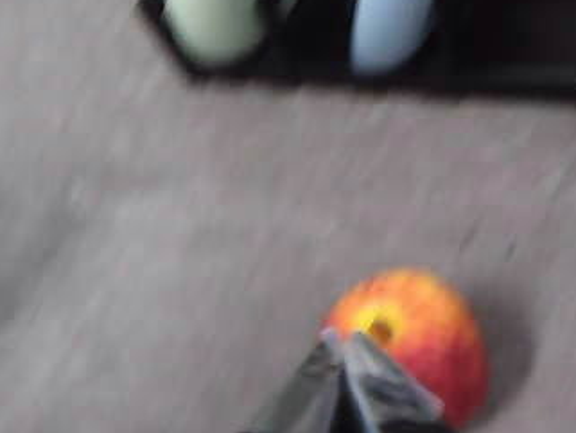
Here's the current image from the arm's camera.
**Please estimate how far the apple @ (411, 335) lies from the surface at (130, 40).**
44.8 centimeters

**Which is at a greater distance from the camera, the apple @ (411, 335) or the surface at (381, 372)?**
The apple @ (411, 335)

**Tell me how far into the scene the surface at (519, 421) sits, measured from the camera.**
36.1 centimeters

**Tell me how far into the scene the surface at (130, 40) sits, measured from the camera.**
69.3 centimeters

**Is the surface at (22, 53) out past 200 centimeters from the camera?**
No

